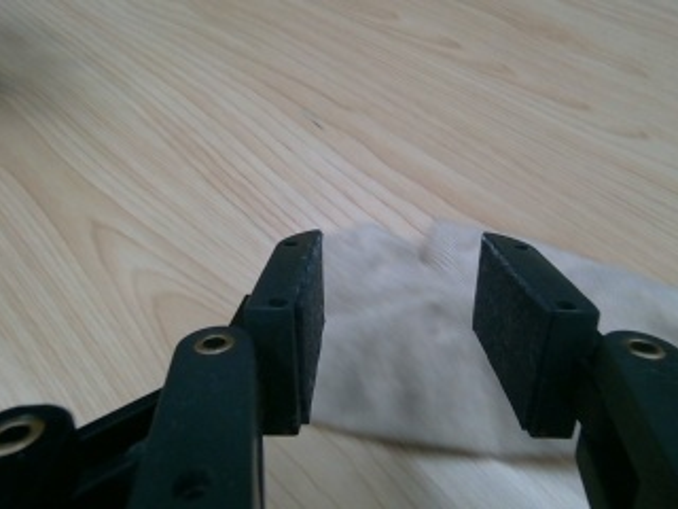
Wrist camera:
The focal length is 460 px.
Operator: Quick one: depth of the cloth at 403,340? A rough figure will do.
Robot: 157mm.
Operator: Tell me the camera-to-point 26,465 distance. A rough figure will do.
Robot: 54mm.
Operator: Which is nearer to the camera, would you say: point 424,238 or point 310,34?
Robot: Point 424,238.
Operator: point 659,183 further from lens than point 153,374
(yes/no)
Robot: Yes.
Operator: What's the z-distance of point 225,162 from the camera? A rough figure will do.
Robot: 211mm.
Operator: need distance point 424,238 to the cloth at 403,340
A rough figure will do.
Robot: 47mm.
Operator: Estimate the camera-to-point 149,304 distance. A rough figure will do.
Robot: 165mm.
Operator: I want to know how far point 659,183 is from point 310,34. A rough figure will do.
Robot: 210mm.
